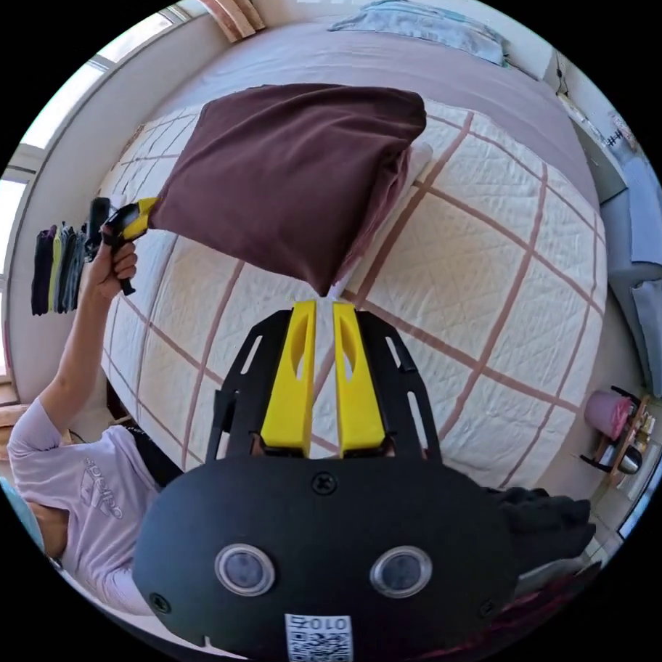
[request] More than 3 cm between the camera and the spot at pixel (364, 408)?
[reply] yes
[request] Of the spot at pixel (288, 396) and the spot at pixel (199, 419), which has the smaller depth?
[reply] the spot at pixel (288, 396)
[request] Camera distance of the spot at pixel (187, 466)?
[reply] about 32.4 cm
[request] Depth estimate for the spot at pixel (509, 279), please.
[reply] about 22.0 cm
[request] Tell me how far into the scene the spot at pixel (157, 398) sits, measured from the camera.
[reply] about 33.5 cm
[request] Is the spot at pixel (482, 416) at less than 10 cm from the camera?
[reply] no
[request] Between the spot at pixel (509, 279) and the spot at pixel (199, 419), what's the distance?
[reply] about 56.5 cm
